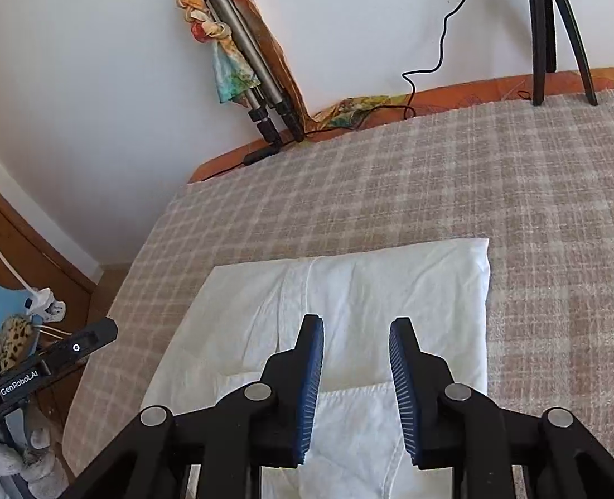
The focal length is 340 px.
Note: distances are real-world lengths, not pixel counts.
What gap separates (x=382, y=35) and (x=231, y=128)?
1.092 feet

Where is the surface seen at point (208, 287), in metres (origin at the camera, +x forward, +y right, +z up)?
(0.386, -0.114, -0.043)

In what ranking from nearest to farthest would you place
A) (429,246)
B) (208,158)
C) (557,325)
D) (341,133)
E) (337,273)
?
(557,325) → (429,246) → (337,273) → (341,133) → (208,158)

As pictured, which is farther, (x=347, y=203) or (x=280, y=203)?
(x=280, y=203)

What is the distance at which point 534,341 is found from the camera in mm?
184

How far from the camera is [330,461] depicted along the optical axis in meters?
0.201

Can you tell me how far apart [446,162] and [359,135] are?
147 mm

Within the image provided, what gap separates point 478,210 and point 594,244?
108mm

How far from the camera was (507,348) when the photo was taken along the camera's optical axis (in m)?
0.192

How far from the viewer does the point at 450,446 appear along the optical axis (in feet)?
0.204

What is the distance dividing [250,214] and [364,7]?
318 millimetres

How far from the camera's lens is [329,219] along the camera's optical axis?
0.363 metres

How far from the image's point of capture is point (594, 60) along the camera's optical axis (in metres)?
0.296

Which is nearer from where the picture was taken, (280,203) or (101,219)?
(280,203)

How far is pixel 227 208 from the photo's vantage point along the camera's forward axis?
1.644 ft

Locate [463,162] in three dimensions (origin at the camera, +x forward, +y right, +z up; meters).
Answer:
(0.317, 0.157, 0.089)

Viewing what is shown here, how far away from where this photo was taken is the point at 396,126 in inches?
16.14

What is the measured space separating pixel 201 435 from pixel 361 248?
25.8 cm

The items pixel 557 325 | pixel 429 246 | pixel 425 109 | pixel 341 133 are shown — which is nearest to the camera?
pixel 557 325

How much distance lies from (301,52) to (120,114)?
460 millimetres

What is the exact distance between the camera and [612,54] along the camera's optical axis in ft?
0.894

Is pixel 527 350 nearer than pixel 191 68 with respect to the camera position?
Yes

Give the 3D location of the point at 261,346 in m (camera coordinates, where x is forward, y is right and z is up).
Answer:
(0.289, -0.041, -0.083)
